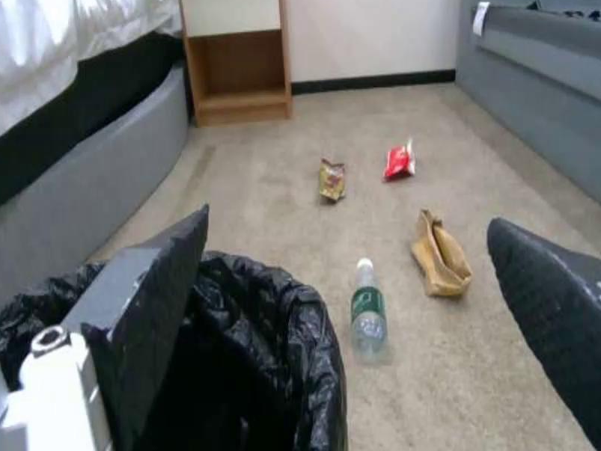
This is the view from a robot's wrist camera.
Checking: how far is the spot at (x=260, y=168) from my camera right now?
119.1 cm
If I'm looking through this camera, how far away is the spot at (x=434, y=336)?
61.3 cm
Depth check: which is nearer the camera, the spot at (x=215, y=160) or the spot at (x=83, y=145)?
the spot at (x=83, y=145)
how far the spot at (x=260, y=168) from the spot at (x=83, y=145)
49.9 cm
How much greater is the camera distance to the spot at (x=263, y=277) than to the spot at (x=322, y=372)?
8.7 cm
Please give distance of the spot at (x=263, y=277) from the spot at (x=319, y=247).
54.4 cm
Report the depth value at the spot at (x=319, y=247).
83.8 cm
